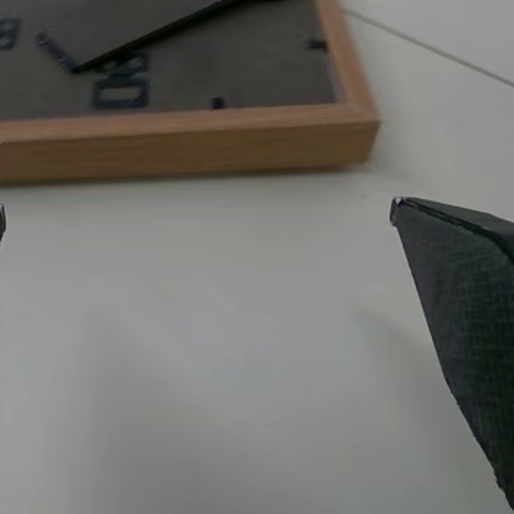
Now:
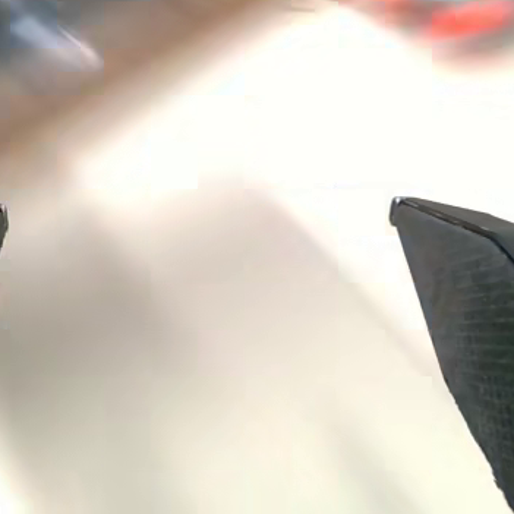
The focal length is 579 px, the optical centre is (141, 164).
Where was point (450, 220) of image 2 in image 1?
on the gripper
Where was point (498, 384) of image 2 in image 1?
on the gripper
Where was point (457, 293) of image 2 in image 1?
on the gripper
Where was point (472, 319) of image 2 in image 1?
on the gripper
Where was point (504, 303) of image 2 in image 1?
on the gripper
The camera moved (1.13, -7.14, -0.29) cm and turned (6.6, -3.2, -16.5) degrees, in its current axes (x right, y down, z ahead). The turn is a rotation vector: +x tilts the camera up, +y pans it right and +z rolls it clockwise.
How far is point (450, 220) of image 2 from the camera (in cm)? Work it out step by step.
Match in image 1: it moves with the camera, so can't triangulate
Depth by eye ≈ 8.6 cm
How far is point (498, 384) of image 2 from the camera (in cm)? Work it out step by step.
Match in image 1: it moves with the camera, so can't triangulate
Depth by eye ≈ 7.3 cm
